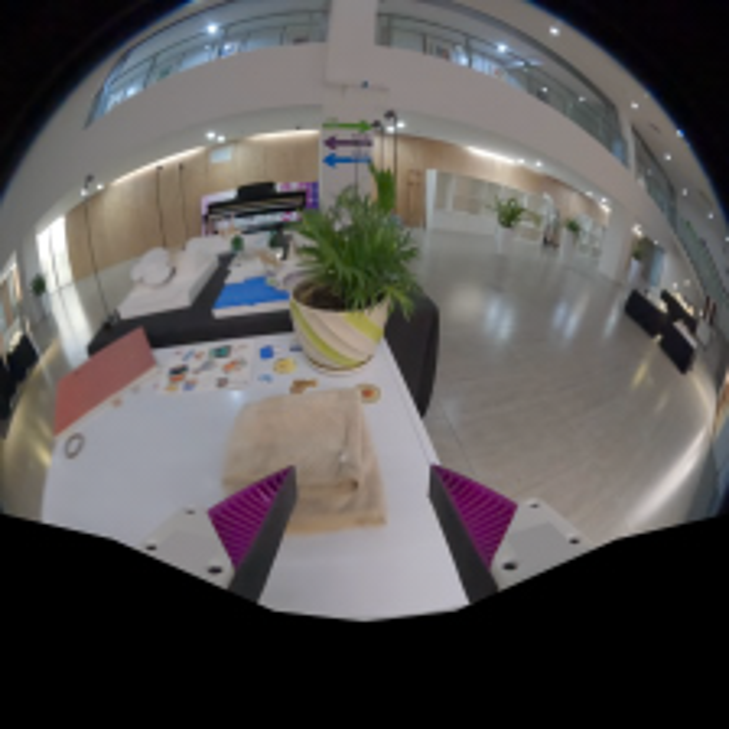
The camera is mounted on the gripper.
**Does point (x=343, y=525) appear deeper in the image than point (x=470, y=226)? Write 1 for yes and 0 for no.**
0

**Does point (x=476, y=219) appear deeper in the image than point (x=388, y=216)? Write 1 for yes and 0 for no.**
1

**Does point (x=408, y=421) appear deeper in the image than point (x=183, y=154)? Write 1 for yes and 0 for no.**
0

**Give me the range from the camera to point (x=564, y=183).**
~16.6 feet

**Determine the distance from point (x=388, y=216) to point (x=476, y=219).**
~20.6 feet

